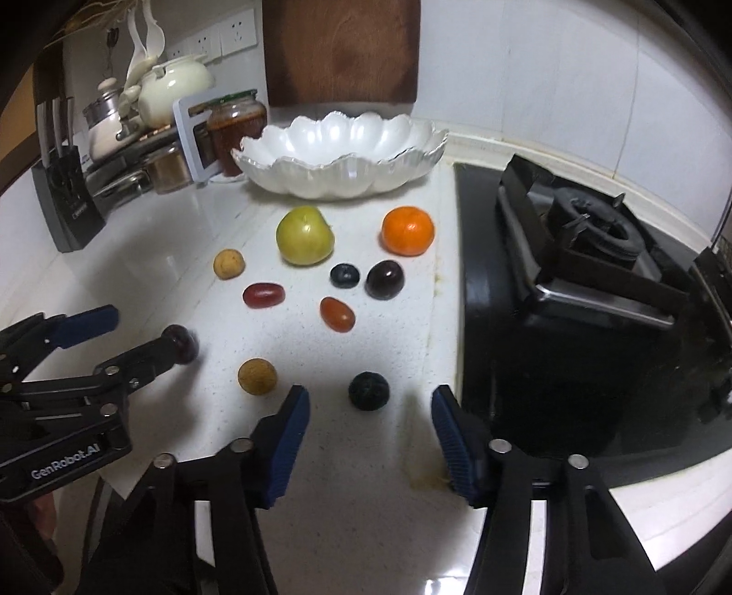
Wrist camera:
Operator: What's the depth of the point at 532,292 in this frame (centimeters)? Just the number.
Robot: 19.9
Operator: What's the distance from my viewpoint to the point at 576,360 (centimeters)? Just the number.
Robot: 15.9
Operator: how far between the point at 242,334 and the point at 576,360
(Unit: centimeters) Just the number.
Robot: 23.9
